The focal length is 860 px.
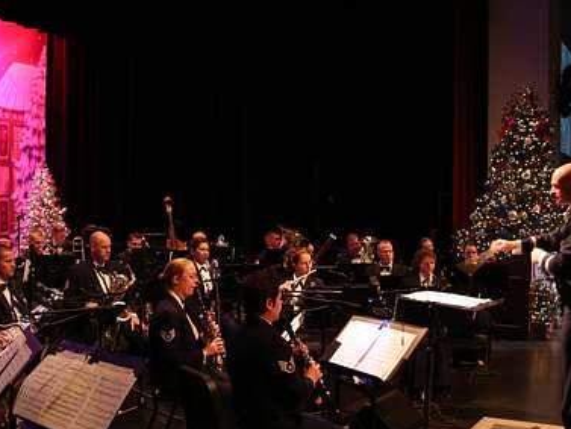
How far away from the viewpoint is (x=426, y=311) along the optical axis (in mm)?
6976

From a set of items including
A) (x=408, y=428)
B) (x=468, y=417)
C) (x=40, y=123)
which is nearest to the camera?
(x=408, y=428)

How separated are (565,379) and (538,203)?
7510 mm

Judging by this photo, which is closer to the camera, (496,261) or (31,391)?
(31,391)

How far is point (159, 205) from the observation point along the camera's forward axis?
16436 millimetres

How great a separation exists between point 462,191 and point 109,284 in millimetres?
7757

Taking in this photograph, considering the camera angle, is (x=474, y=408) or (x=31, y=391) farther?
(x=474, y=408)

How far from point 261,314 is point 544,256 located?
2162 mm

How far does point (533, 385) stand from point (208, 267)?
3.38m

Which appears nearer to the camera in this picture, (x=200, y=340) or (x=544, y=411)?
(x=200, y=340)

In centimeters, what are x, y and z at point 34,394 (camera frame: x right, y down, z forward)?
(-109, 78, 363)

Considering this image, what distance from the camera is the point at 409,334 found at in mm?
4683

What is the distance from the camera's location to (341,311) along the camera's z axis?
834 cm

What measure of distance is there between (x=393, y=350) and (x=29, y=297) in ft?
14.2

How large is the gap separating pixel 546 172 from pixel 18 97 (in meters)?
8.12

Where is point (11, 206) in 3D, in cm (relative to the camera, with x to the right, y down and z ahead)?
(-431, -12, 1326)

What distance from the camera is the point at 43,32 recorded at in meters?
14.0

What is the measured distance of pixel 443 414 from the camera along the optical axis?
275 inches

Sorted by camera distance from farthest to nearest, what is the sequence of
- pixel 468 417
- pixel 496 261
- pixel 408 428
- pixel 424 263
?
pixel 496 261
pixel 424 263
pixel 468 417
pixel 408 428

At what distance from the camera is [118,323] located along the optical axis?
24.4ft

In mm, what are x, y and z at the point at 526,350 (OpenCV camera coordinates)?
(2957, 1682, 10684)

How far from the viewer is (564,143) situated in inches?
633

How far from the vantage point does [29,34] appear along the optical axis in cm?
1376
